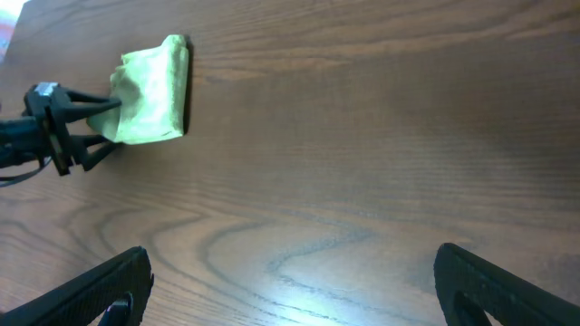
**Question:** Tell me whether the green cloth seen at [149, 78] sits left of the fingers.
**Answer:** Yes

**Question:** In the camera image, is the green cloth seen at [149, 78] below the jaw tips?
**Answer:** No

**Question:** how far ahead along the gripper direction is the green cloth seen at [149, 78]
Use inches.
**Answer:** 15.1 inches

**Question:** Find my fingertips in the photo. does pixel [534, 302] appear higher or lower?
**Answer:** Lower

